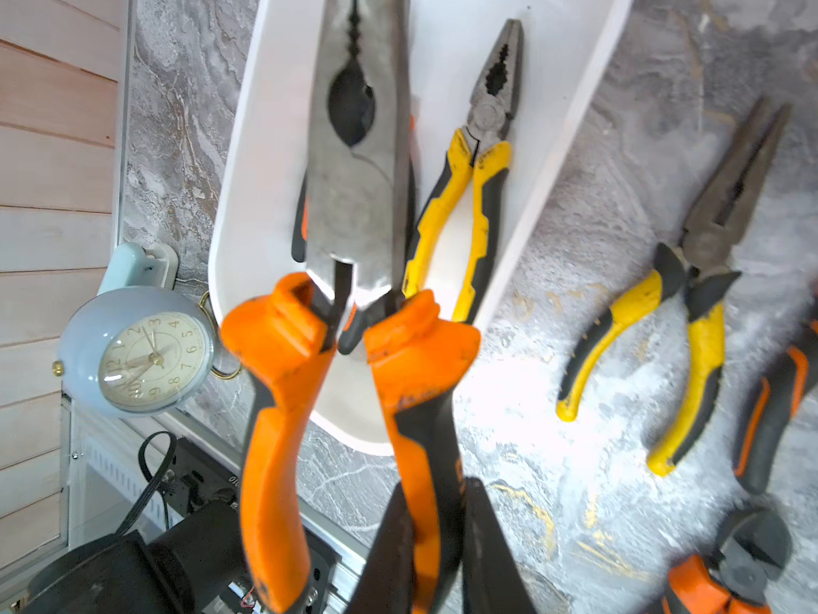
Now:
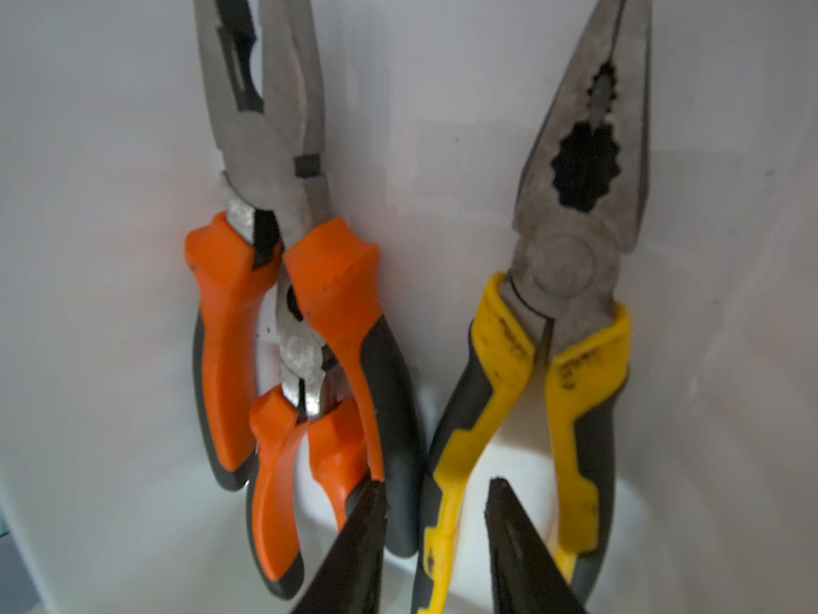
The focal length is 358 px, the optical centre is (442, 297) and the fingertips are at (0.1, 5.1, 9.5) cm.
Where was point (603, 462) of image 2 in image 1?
[493, 207]
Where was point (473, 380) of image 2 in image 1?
[445, 174]
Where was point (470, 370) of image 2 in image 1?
[444, 171]
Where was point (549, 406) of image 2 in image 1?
[474, 179]
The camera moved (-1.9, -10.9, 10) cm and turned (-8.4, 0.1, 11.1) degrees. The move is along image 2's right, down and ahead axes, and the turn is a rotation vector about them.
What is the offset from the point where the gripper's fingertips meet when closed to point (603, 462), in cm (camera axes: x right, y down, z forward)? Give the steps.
In image 1: (493, 207)
Lens distortion: small
Corrected for the turn = (493, 207) rotated by (8.4, -0.1, -11.1) degrees = (471, 140)
Parallax in y = 140 − 462 = -322 px
Pixels from centre = 140 − 297 = -157 px
Depth = (focal length × move down − pixels from centre × move ahead) / parallax = (358 × (-10.9) − (-157) × 10) / (-322) = (-3902.2 − (-1570)) / (-322) = -2332.2 / (-322) = 7.2 cm
Right of the camera ≈ 3.3 cm
Down from the camera ≈ 3.1 cm
Offset = (right, down, depth) − fingertips = (3.3, 3.1, 7.2) − (0.1, 5.1, 9.5) = (3.2, -2.0, -2.3) cm
If I closed now, would that point be between the fingertips? no
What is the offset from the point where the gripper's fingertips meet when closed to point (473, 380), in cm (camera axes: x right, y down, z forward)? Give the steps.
In image 1: (445, 174)
Lens distortion: small, but non-square pixels can throw off triangulation
Depth by eye ≈ 8.4 cm
Right of the camera ≈ 0.7 cm
Down from the camera ≈ 1.8 cm
Offset = (right, down, depth) − fingertips = (0.7, 1.8, 8.4) − (0.1, 5.1, 9.5) = (0.6, -3.3, -1.1) cm
If I closed now, would that point be between the fingertips? no
